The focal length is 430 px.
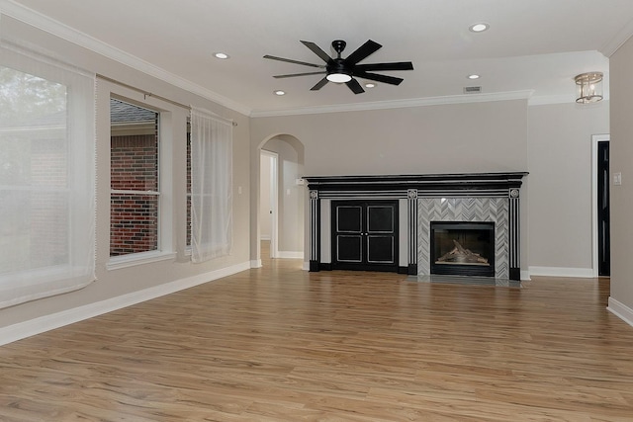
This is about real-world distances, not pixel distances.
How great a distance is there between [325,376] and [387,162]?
4.53m

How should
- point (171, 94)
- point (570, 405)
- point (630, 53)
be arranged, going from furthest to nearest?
point (171, 94), point (630, 53), point (570, 405)

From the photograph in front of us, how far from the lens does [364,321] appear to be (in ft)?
12.6

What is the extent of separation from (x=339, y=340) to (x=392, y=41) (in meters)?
2.76

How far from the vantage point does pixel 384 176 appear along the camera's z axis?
21.0 ft

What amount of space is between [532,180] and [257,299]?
444 cm

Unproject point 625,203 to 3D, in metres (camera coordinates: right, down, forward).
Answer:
(2.76, -0.07, 3.84)

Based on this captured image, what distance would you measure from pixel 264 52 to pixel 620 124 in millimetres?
3459

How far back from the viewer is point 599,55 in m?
4.59

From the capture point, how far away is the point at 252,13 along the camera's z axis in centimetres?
350

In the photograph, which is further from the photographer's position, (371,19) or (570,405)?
(371,19)

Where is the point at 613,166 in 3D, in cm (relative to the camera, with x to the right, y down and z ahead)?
(283, -42, 409)

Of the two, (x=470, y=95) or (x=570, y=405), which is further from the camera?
(x=470, y=95)

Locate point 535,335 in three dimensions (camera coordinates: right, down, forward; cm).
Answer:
(174, 99, 342)

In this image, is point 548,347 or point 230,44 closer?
point 548,347

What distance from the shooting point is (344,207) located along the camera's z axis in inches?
267

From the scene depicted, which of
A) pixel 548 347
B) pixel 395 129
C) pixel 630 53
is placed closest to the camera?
pixel 548 347

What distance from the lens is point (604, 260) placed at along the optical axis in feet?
20.3

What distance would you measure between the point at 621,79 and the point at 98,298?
531 cm

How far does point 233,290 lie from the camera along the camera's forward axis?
209 inches

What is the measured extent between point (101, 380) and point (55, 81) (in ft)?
8.08

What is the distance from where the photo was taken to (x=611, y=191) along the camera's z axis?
4156 millimetres

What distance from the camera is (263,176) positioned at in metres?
11.8
